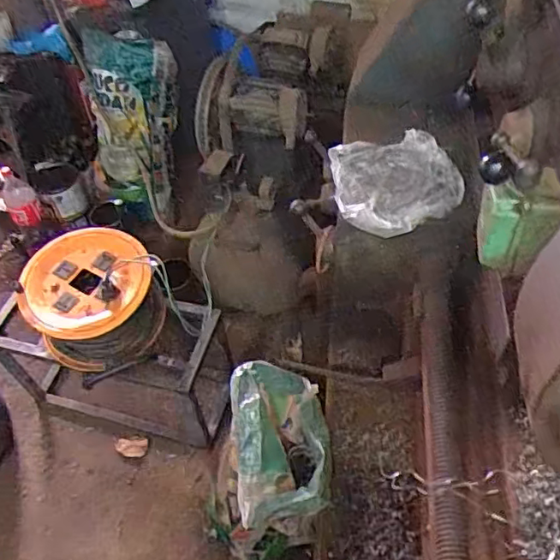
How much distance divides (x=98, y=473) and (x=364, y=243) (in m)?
0.965

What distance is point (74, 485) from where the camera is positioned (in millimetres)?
1471

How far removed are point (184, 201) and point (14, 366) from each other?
68.4 centimetres

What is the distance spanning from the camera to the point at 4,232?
6.352 ft

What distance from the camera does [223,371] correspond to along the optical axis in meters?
1.546

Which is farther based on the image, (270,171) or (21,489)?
(21,489)

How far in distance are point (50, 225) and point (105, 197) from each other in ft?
0.714

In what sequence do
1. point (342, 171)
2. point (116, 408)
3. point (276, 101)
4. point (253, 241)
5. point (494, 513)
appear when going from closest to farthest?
point (494, 513)
point (342, 171)
point (276, 101)
point (253, 241)
point (116, 408)

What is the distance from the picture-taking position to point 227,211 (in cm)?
137.7

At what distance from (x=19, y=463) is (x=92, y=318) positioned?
0.567 metres

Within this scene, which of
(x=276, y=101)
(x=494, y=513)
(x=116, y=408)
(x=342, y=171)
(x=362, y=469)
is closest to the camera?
(x=494, y=513)

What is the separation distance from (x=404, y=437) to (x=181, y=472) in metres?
0.629

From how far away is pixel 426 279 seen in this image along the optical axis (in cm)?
95.7

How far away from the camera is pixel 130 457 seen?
150.5 cm

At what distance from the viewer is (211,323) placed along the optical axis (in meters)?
1.277

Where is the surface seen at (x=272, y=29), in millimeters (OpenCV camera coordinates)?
(-17, -603, 1399)

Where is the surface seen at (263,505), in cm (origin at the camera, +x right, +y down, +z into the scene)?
(-2.9, 39.2, 102.9)

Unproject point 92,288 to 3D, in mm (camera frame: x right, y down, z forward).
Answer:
(-405, 17, 1256)

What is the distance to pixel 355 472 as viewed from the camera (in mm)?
1086

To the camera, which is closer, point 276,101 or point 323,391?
point 323,391

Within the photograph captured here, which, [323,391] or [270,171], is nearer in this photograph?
[323,391]

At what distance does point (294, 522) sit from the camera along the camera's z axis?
1.135 meters

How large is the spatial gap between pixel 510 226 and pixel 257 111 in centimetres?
75.4
